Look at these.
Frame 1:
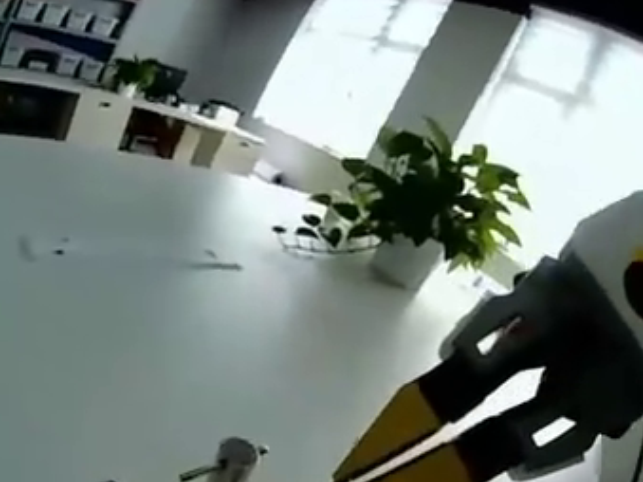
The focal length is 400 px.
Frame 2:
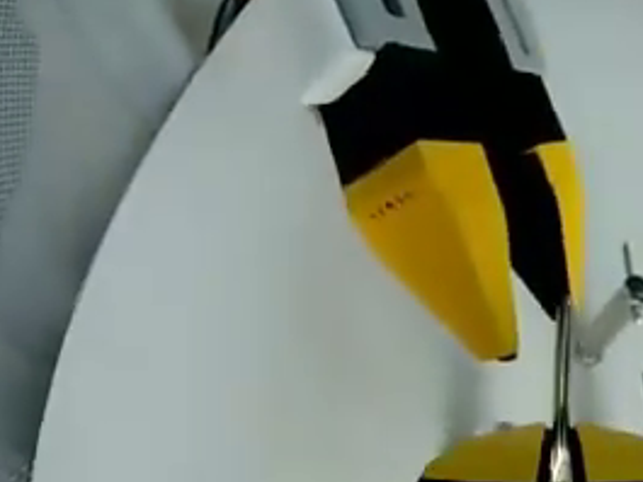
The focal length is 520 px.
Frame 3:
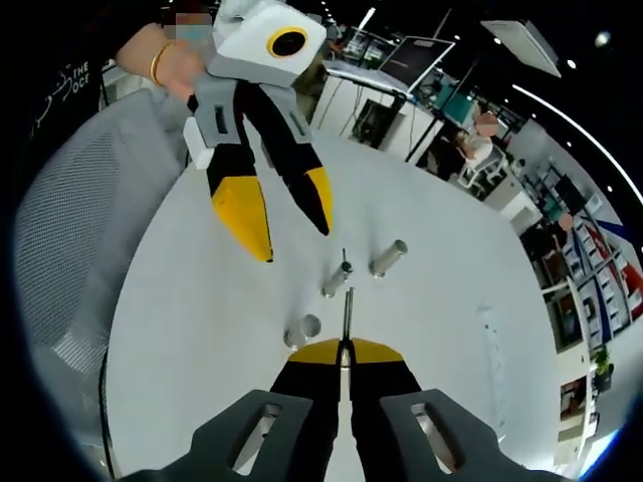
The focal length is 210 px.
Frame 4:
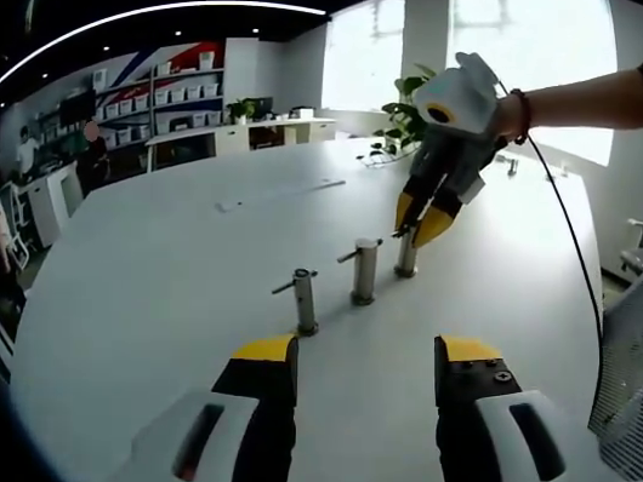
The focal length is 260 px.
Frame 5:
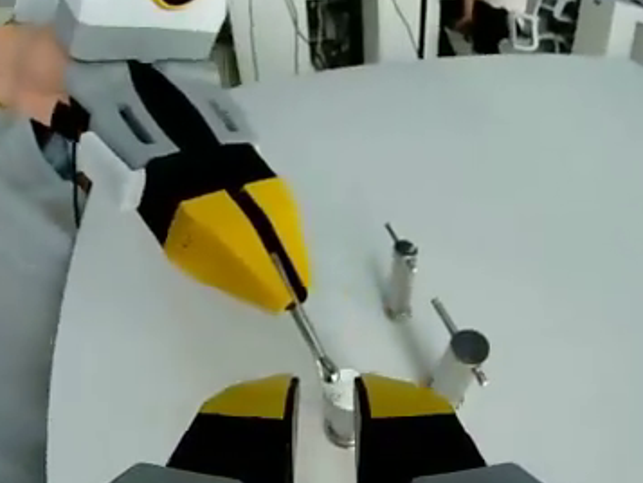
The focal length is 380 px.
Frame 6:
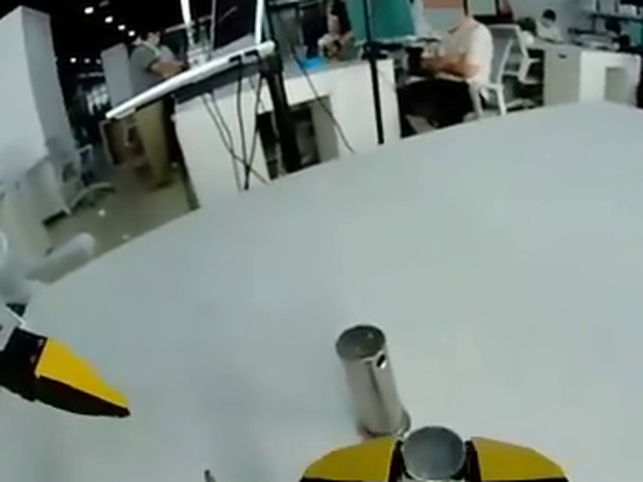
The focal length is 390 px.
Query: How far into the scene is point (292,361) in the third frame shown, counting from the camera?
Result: Approximately 0.08 metres.
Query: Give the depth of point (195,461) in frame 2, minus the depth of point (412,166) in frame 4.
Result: -0.06 metres.
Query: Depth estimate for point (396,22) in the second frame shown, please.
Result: Approximately 0.10 metres.
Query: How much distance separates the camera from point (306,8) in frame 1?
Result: Approximately 4.32 metres.
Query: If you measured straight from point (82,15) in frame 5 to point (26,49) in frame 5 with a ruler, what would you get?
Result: Approximately 0.07 metres.
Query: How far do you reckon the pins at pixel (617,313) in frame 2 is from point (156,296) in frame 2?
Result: Approximately 0.21 metres.
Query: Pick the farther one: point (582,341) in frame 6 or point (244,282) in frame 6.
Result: Point (244,282) in frame 6.
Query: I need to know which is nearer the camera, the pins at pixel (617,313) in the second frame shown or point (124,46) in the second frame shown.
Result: The pins at pixel (617,313) in the second frame shown.
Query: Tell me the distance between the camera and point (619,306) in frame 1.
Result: Approximately 0.11 metres.
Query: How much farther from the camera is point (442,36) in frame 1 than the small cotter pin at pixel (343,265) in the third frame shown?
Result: 2.64 metres.
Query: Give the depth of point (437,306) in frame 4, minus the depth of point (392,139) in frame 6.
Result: -1.88 metres.
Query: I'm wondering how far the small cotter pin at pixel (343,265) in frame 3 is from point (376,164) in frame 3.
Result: Approximately 0.37 metres.
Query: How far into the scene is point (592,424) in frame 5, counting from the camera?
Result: Approximately 0.17 metres.
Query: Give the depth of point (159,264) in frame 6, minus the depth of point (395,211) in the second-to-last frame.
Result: 0.06 metres.
